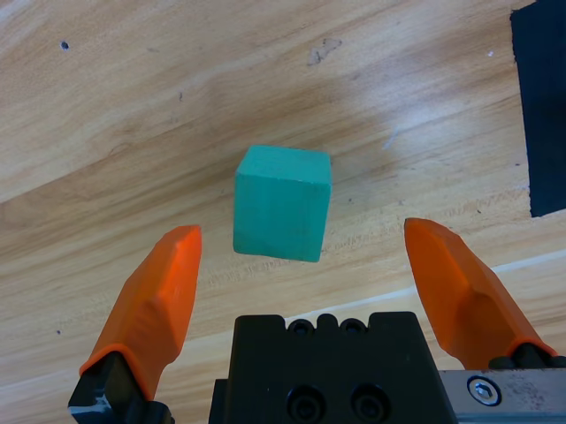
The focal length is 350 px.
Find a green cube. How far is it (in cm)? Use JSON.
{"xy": [283, 201], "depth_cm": 14.8}
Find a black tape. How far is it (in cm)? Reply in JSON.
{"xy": [542, 106], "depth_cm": 15.8}
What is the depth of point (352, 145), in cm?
17.5
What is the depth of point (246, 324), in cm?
7.7
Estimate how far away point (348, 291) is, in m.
0.219
